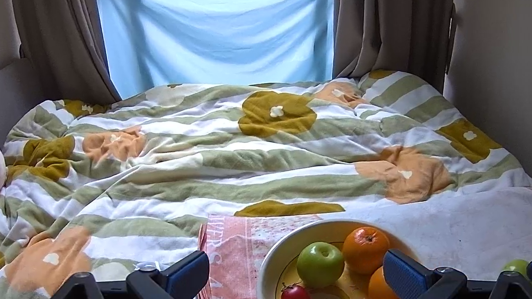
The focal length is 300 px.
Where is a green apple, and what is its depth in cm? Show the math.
Position in the image: (319, 265)
Edges: (298, 275), (341, 253)
Size in the image = √((341 − 298)² + (275 − 253)²) = 48 px
Real size ≈ 5.3 cm
Distance from the camera = focal length × real size / size in the image = 300 × 5.3 / 48 = 33.1 cm
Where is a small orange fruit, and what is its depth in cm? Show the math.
Position in the image: (365, 247)
Edges: (354, 271), (374, 227)
Size in the image = √((374 − 354)² + (271 − 227)²) = 48 px
Real size ≈ 5.7 cm
Distance from the camera = focal length × real size / size in the image = 300 × 5.7 / 48 = 35.6 cm
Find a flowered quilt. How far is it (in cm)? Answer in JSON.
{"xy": [116, 186], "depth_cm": 77.0}
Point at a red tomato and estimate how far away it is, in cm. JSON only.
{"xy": [295, 298], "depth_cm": 30.7}
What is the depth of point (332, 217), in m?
0.48
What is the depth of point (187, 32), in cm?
128.1
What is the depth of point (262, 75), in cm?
148.4
